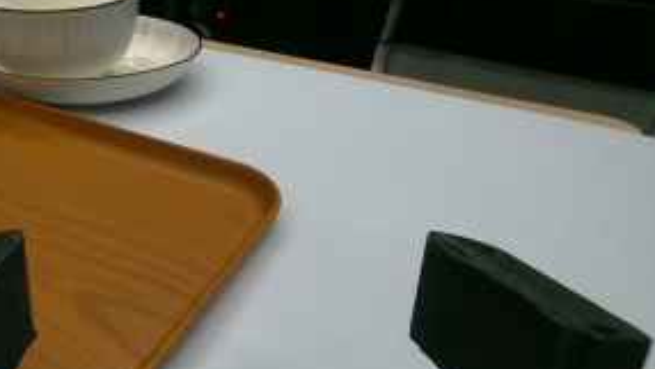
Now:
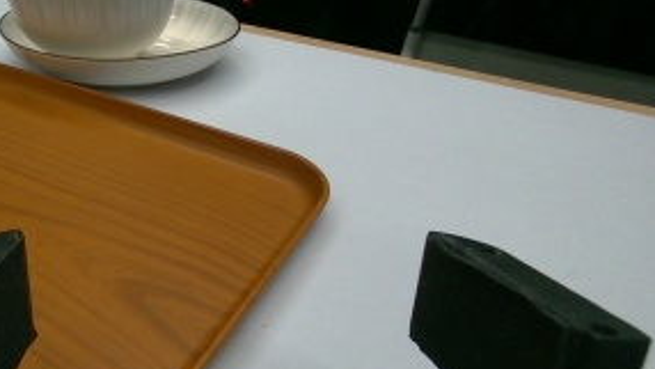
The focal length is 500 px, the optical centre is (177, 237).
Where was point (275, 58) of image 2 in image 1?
[238, 74]
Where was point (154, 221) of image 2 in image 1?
[113, 234]
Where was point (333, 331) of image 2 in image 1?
[280, 334]
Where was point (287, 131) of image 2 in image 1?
[245, 145]
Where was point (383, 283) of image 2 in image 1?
[330, 287]
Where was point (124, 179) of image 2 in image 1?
[85, 195]
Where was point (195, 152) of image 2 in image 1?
[155, 167]
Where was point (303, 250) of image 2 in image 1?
[255, 259]
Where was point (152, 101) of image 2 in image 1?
[115, 119]
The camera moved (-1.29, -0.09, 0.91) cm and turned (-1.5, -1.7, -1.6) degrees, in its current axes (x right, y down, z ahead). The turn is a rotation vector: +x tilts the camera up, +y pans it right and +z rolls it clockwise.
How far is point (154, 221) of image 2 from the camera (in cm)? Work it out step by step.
Match in image 1: (113, 234)
Lens distortion: small
Without the rotation = (113, 234) rotated by (1.5, 1.7, 1.6) degrees = (128, 219)
Shift in x = 128 − 154 = -26 px
Pixels from centre = 128 − 177 = -49 px
Depth = (focal length × move right − pixels from centre × move ahead) ÷ shift = (500 × (-1.29) − (-49) × 0.91) ÷ (-26) = (-645 − (-44.59)) ÷ (-26) = -600.41 ÷ (-26) = 23.1 cm
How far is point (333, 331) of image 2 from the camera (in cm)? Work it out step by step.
Match in image 1: (280, 334)
Lens distortion: small
Without the rotation = (280, 334) rotated by (1.5, 1.7, 1.6) degrees = (292, 324)
Shift in x = 292 − 333 = -41 px
Pixels from centre = 292 − 177 = 115 px
Depth = (focal length × move right − pixels from centre × move ahead) ÷ shift = (500 × (-1.29) − 115 × 0.91) ÷ (-41) = (-645 − 104.65) ÷ (-41) = -749.65 ÷ (-41) = 18.3 cm
